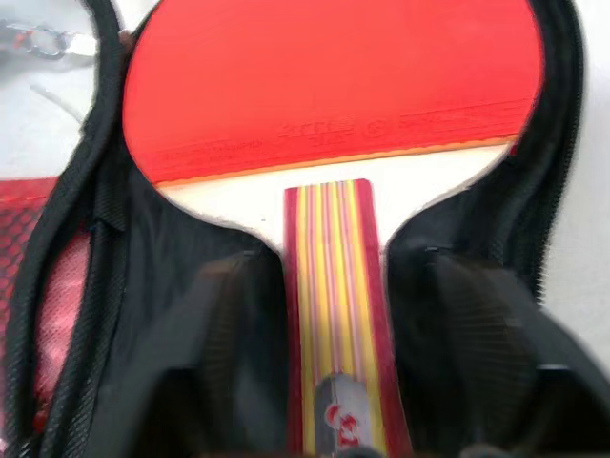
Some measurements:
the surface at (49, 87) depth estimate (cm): 19
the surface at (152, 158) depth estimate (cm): 13
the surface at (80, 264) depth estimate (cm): 13
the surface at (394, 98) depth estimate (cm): 12
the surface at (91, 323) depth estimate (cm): 12
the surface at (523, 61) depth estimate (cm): 12
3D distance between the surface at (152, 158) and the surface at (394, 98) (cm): 8
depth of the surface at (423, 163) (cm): 11
